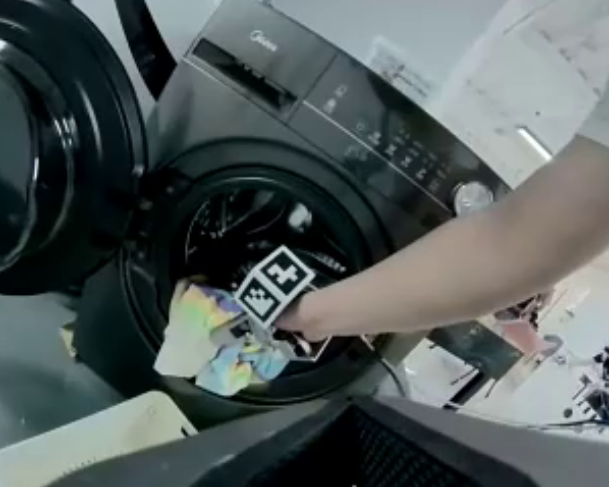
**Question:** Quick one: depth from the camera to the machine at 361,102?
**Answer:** 0.40 m

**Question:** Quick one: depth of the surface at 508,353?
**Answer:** 0.89 m

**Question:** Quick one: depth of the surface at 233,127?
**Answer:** 0.44 m

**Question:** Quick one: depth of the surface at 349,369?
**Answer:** 0.54 m

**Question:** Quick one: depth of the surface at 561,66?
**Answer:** 1.88 m

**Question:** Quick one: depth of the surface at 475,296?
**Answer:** 0.25 m

